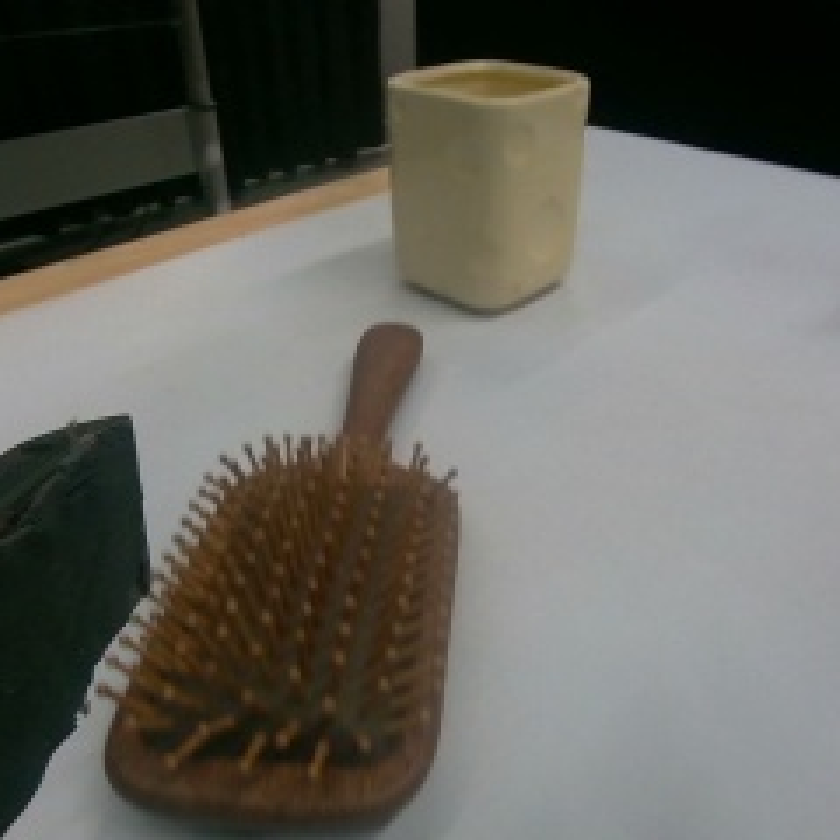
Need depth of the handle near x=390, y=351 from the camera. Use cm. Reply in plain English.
The handle near x=390, y=351 lies at roughly 33.9 cm from the camera.
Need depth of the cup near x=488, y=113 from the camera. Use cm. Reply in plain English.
The cup near x=488, y=113 lies at roughly 34.4 cm from the camera.
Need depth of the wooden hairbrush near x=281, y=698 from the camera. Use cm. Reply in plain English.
The wooden hairbrush near x=281, y=698 lies at roughly 18.1 cm from the camera.
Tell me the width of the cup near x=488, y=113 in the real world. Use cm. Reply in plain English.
From the image, the width of the cup near x=488, y=113 is estimated at 9.7 cm.
